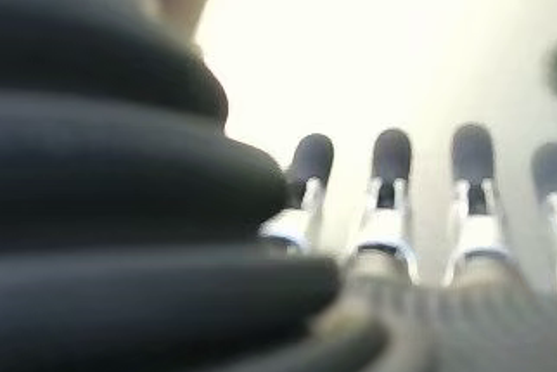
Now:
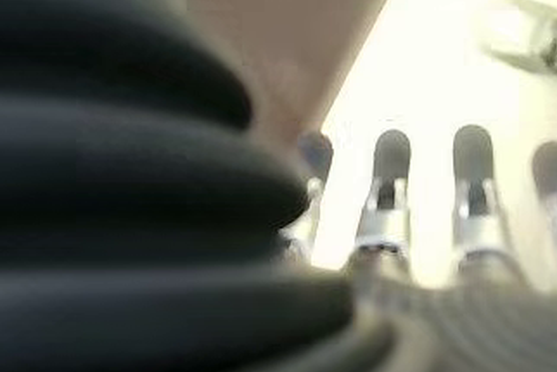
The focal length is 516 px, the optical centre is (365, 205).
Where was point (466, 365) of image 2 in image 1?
moved
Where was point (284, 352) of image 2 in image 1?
on the gripper
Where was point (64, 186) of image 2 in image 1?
on the gripper
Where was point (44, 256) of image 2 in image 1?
on the gripper
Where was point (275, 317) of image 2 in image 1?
on the gripper
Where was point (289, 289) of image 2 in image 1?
on the gripper
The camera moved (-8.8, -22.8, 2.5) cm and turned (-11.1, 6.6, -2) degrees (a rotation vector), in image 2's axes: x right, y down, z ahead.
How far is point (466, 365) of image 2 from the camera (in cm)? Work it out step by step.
In image 1: it moved, so can't triangulate
Depth: about 7.2 cm
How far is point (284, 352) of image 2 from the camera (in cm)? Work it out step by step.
In image 1: it moves with the camera, so can't triangulate
Depth: about 6.5 cm
